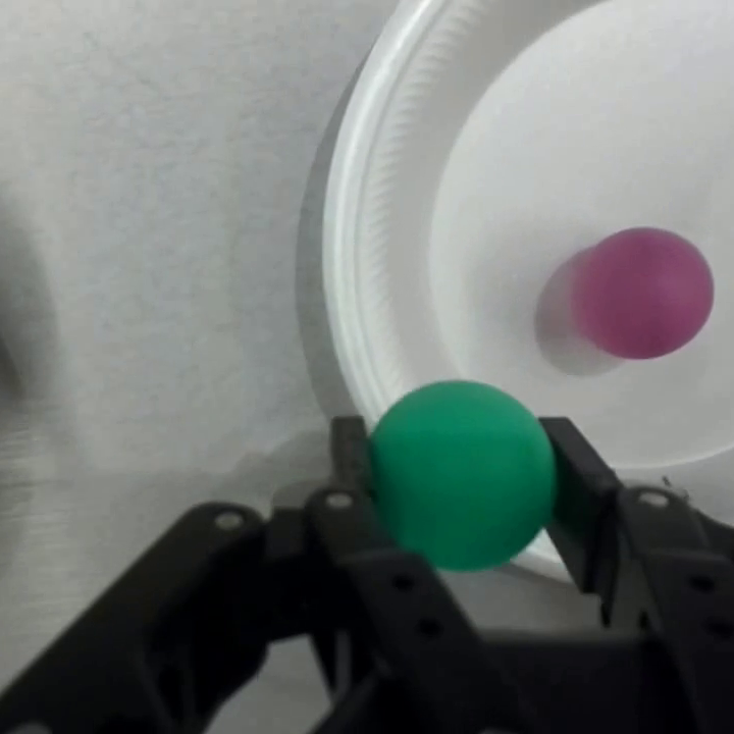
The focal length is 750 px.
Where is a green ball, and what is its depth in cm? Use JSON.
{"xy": [461, 489], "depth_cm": 14.3}
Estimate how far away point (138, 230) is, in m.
0.23
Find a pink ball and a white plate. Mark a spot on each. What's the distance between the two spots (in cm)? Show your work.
Pink ball: pixel (643, 293), depth ≈ 21.0 cm
White plate: pixel (358, 274), depth ≈ 21.8 cm
Offset across the image ≈ 8.0 cm
Depth offset = 21.8 - 21.0 = 0.8 cm
Distance = sqrt(offset across the image^2 + depth offset^2) = sqrt(8.0^2 + 0.8^2) = 8.0 cm
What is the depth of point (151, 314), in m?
0.24
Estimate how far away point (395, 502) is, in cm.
14.8
